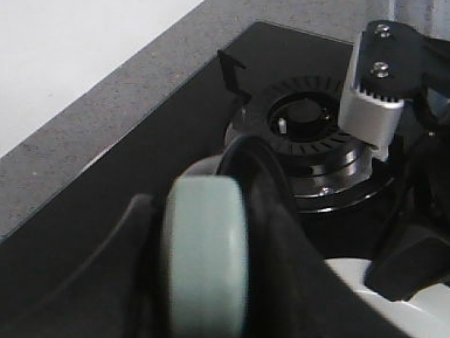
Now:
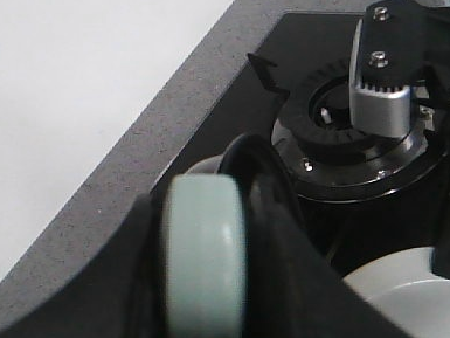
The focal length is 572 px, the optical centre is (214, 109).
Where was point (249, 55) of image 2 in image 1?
[219, 51]
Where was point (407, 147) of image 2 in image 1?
[351, 172]
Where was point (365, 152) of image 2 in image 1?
[313, 168]
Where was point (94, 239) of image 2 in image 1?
[23, 200]
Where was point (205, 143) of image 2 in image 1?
[157, 128]
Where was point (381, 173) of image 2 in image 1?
[325, 190]
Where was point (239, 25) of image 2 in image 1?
[209, 22]
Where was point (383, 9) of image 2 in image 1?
[386, 27]
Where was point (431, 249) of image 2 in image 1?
[369, 263]
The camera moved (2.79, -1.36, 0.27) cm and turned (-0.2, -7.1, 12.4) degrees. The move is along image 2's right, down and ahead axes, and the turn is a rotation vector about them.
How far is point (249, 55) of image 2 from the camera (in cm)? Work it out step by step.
In image 1: (219, 51)
Lens distortion: small
Without the rotation = (219, 51) rotated by (0.2, 7.1, -12.4) degrees = (277, 41)
Shift in x = 277 − 249 = 28 px
Pixels from centre = 277 − 214 = 63 px
Depth = (focal length × move right − pixels from centre × move ahead) ÷ shift = (572 × 2.79 − 63 × 0.27) ÷ 28 = (1595.88 − 17.01) ÷ 28 = 1578.87 ÷ 28 = 56.4 cm
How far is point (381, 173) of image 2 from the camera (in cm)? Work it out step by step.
In image 1: (325, 190)
Lens distortion: small
Without the rotation = (325, 190) rotated by (0.2, 7.1, -12.4) degrees = (415, 156)
Shift in x = 415 − 381 = 34 px
Pixels from centre = 415 − 214 = 201 px
Depth = (focal length × move right − pixels from centre × move ahead) ÷ shift = (572 × 2.79 − 201 × 0.27) ÷ 34 = (1595.88 − 54.27) ÷ 34 = 1541.61 ÷ 34 = 45.3 cm
